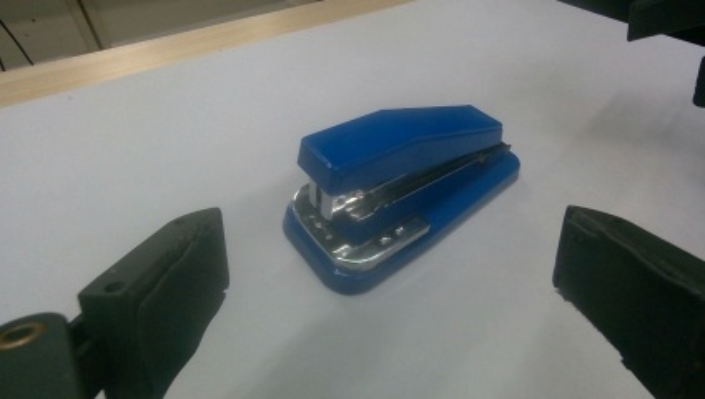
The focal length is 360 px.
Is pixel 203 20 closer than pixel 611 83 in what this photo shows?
No

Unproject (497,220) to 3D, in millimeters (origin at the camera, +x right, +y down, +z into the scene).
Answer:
(75, 11, 187)

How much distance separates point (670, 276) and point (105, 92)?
0.979ft

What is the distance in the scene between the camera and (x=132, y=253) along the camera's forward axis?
6.9cm

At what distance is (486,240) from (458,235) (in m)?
0.014

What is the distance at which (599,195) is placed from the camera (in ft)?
0.677

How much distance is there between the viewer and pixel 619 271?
0.239 feet

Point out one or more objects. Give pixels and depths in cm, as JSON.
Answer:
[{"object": "stapler", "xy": [399, 192], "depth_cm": 16.1}]

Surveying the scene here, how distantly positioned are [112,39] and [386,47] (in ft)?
4.038

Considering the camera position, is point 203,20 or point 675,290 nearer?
point 675,290

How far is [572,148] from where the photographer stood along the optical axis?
235 millimetres

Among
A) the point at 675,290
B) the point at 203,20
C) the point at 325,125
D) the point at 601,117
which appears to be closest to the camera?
the point at 675,290

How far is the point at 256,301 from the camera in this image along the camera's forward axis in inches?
5.83

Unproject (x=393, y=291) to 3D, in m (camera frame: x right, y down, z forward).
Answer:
(0.017, 0.040, 0.155)

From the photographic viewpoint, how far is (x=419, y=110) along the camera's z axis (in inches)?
6.37

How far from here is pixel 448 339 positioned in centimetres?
14.2

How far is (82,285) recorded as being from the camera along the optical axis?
14.7 cm

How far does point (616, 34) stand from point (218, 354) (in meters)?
0.468
